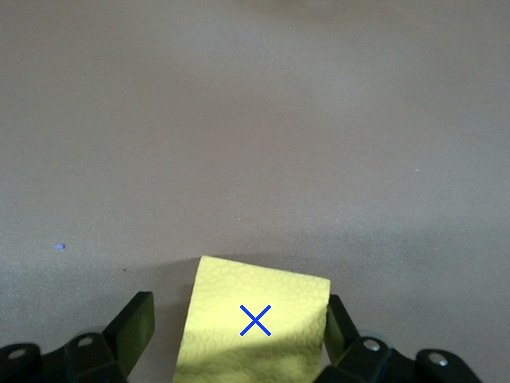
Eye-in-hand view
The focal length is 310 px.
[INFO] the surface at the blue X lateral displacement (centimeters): 1 right
